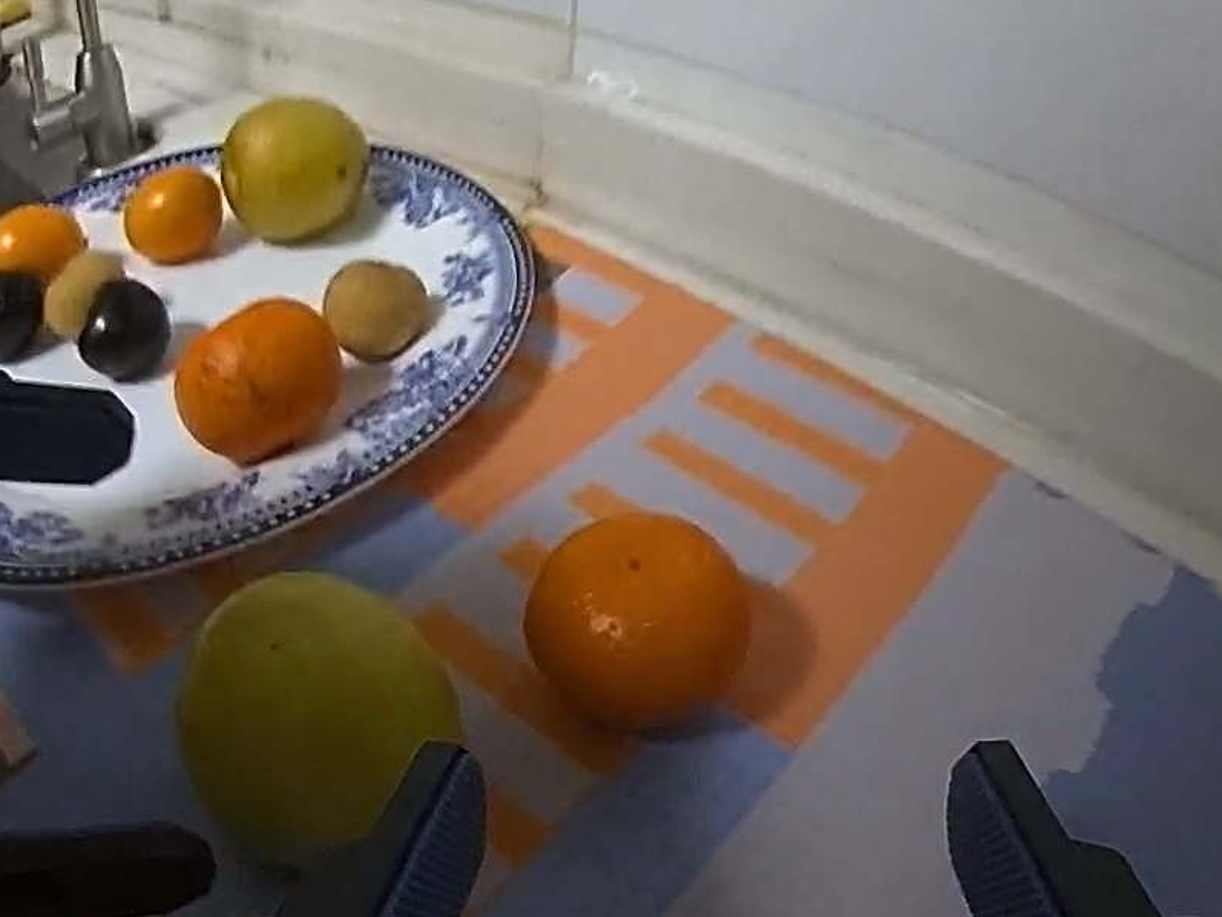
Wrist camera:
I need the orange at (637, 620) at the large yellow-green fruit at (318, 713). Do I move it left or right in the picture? left
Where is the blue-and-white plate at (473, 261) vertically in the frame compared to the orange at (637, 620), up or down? up
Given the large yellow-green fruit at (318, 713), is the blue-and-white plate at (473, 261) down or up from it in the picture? up
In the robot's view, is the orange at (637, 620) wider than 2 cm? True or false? true
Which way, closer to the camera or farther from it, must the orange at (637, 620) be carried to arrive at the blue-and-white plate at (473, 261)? farther
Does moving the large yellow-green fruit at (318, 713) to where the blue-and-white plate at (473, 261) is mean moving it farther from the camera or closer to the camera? farther
